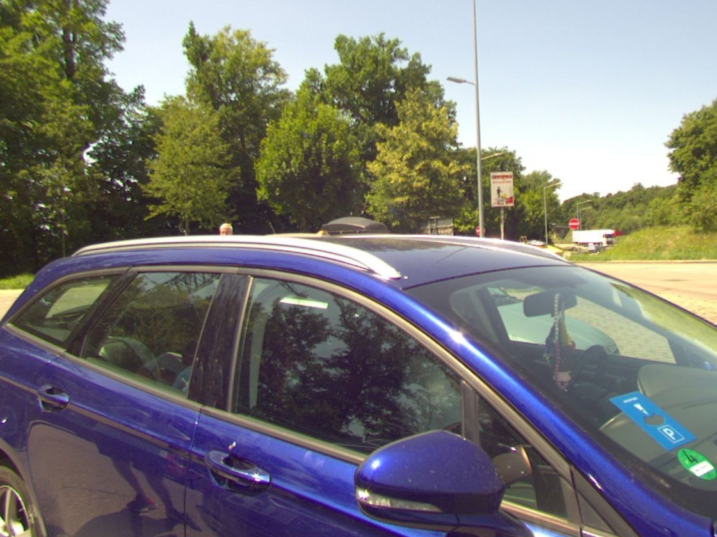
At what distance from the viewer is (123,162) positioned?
37.7 meters

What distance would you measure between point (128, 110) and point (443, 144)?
27112 millimetres

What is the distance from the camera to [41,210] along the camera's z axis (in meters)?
28.5

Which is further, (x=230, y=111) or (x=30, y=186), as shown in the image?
(x=230, y=111)

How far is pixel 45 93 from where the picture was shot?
104 ft

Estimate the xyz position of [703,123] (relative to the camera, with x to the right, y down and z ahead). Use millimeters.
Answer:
(25862, -10596, 46357)

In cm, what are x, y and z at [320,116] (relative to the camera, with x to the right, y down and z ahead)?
(-209, -819, 3510)

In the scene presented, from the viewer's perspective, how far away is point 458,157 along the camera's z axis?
2437 centimetres

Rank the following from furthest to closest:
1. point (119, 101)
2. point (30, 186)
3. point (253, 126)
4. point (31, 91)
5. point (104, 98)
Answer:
point (253, 126) > point (119, 101) > point (104, 98) > point (31, 91) > point (30, 186)

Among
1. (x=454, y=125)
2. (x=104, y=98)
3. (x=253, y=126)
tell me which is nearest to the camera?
(x=454, y=125)

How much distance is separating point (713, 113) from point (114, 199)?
42599 millimetres

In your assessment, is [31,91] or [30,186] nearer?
[30,186]

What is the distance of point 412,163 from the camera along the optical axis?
79.8ft

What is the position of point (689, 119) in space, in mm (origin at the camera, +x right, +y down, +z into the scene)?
(26204, -11478, 49091)

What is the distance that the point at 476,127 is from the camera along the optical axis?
26.7 meters

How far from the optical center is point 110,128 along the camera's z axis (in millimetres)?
40242

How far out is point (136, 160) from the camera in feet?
124

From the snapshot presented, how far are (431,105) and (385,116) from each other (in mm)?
49263

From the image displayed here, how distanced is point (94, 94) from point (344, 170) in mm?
15075

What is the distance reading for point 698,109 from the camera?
4826 cm

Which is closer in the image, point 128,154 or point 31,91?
point 31,91

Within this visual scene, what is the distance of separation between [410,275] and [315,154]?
32.7 m

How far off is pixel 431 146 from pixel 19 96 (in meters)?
18.4
